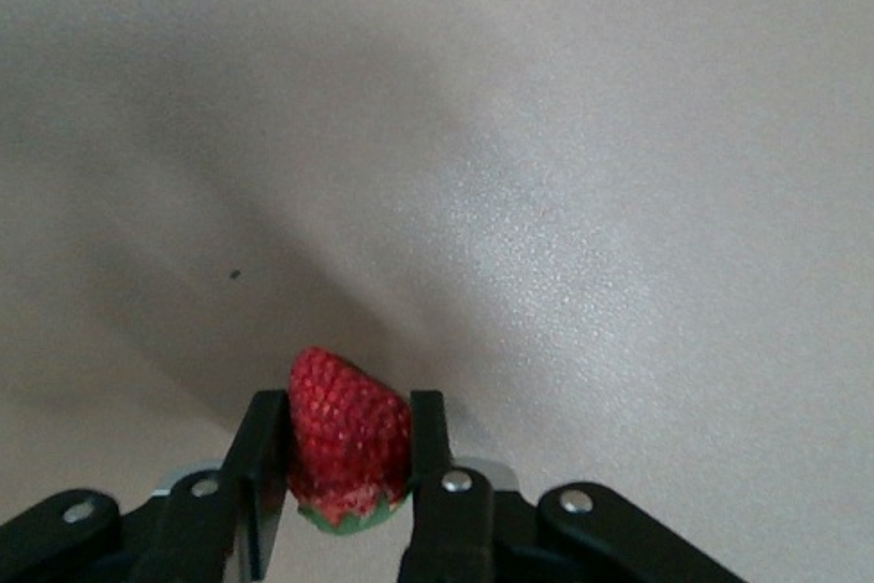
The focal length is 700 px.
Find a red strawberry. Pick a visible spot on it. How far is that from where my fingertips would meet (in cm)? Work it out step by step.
Where the fingertips would meet: pixel (350, 444), depth ≈ 16.4 cm
Red strawberry: pixel (349, 470), depth ≈ 13.6 cm
Ahead = object depth - fingertip depth = 13.6 - 16.4 = -2.8 cm
Right of the fingertips ≈ 0.2 cm
Down from the fingertips ≈ -0.5 cm
Total distance = √(ahead² + right² + down²) = √((-2.8)² + 0.2² + (-0.5)²) = 2.9 cm
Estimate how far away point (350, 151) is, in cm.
15.8
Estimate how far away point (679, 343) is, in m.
0.165
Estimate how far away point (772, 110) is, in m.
0.159
